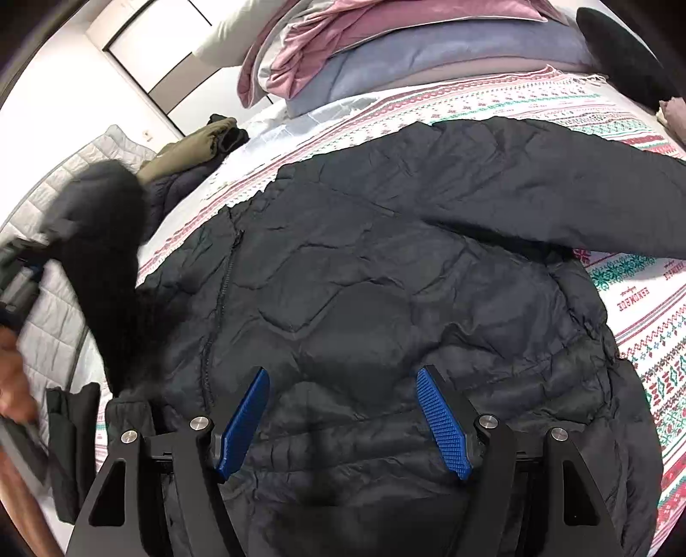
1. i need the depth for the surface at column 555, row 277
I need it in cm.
12.5 centimetres
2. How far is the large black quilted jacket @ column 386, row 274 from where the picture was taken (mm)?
180 millimetres
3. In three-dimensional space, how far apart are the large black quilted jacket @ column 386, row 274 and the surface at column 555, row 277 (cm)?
11.7 centimetres
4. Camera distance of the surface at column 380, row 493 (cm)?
10.9 centimetres
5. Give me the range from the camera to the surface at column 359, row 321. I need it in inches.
6.6 inches
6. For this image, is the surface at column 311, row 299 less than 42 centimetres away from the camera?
yes
